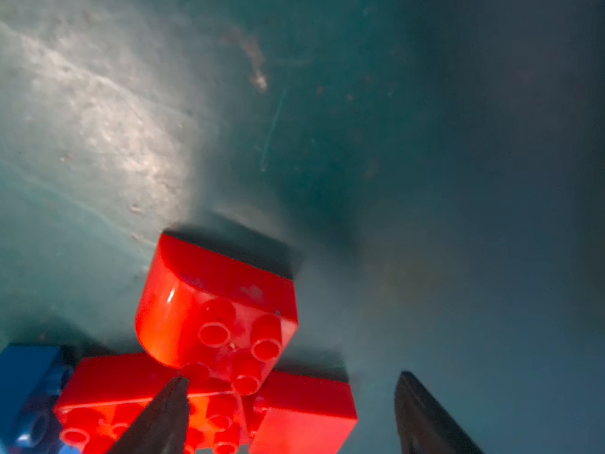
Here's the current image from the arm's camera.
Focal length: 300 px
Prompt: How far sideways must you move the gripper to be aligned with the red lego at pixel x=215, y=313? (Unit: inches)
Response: Left 0.8 inches

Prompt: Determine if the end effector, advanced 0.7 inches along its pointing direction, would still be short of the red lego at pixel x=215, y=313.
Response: No

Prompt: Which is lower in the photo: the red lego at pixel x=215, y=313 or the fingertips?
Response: The fingertips

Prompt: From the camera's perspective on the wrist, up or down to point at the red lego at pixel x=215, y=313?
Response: Up

